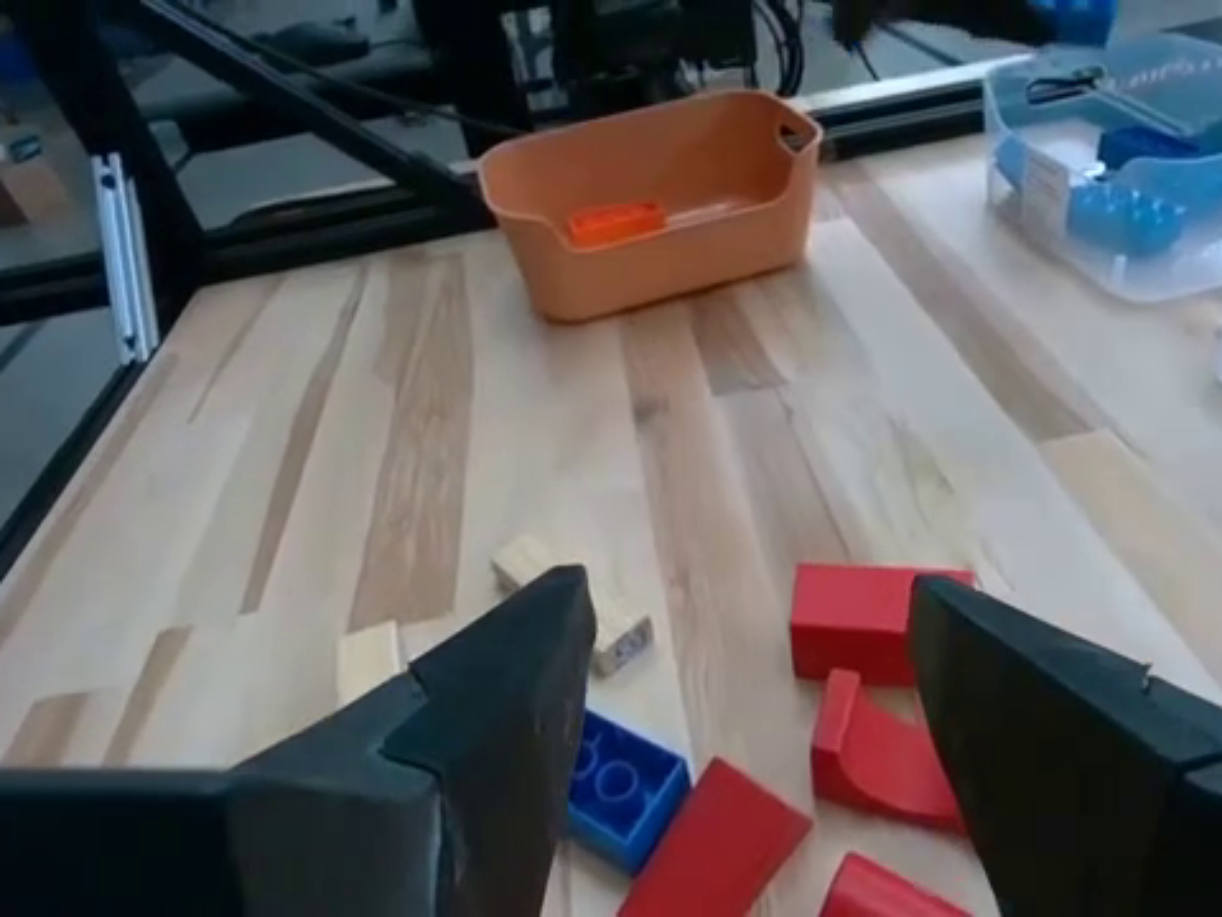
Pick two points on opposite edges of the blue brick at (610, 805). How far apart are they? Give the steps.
Actual size ~ 3.6 cm
Edge pixels: (588, 849), (644, 738)
Size in pixels = sqrt((644 - 588)**2 + (849 - 738)**2) = 124 px
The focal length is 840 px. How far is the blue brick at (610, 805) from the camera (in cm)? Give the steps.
Distance from the camera = focal length * actual size / size in pixels = 840 * 3.6 / 124 = 24.4 cm
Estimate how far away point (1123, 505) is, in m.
0.340
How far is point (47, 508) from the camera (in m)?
0.445
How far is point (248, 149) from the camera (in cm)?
90.7
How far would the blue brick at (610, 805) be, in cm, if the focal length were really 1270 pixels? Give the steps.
Distance from the camera = focal length * actual size / size in pixels = 1270 * 3.6 / 124 = 36.9 cm
